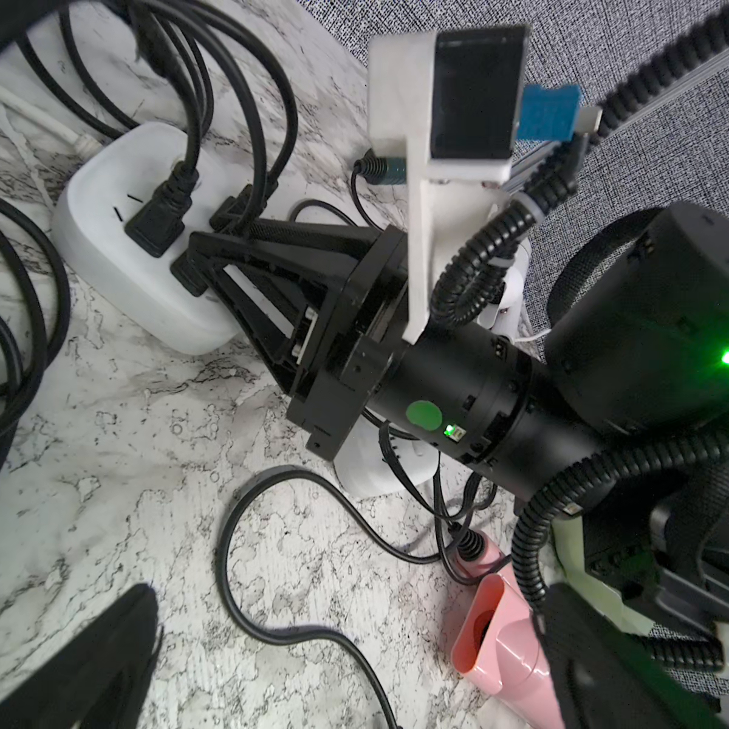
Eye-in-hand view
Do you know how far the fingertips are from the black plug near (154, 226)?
approx 16.1 cm

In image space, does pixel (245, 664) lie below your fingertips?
Yes.

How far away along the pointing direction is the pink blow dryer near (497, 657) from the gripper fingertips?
11.0 cm forward.

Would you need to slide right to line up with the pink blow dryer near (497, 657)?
yes

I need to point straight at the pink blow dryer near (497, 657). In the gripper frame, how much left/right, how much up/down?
11.0 cm right; 21.0 cm down.

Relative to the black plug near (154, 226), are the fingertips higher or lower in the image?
Lower.

